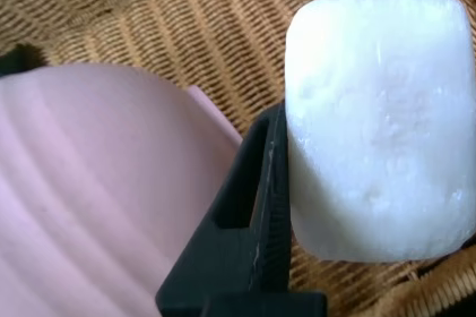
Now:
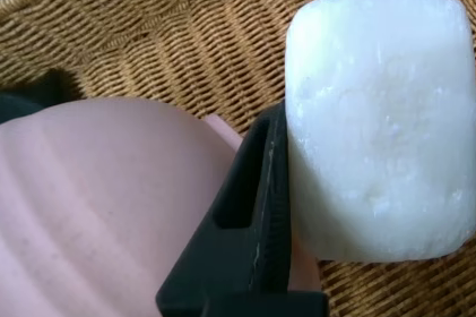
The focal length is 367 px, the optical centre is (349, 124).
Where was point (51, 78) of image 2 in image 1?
[17, 54]
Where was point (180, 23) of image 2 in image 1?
out of view
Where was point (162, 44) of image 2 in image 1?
[124, 19]
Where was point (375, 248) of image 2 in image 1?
moved
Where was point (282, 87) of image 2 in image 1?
[233, 54]
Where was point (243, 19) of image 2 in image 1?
out of view
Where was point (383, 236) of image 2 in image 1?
moved
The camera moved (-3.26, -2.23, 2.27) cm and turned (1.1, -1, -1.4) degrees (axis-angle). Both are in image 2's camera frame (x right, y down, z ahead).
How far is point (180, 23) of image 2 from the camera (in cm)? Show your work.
Match in image 1: out of view, so can't triangulate
Estimated depth ≈ 26.8 cm
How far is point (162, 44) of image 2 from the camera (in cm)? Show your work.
Match in image 1: (124, 19)
Lens distortion: small
Without the rotation = (124, 19) rotated by (-1.1, 1, 1.4) degrees = (136, 22)
Parallax in x = 136 − 162 = -26 px
Pixels from centre = 136 − 349 = -213 px
Depth = (focal length × move right − pixels from centre × move ahead) / parallax = (367 × (-3.26) − (-213) × 2.27) / (-26) = (-1196.42 − (-483.51)) / (-26) = -712.91 / (-26) = 27.4 cm
